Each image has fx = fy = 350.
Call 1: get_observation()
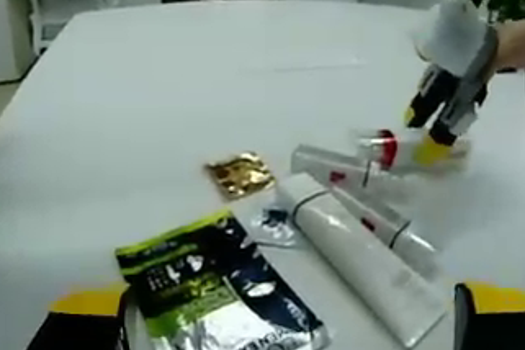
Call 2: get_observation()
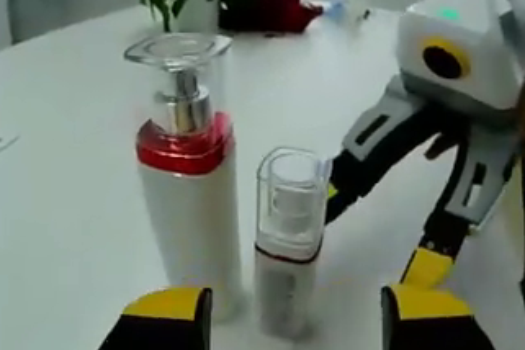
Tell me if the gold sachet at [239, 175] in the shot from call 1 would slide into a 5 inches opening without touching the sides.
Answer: Yes
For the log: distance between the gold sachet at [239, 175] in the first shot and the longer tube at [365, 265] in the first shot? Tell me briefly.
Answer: Best guess: 6.7 inches.
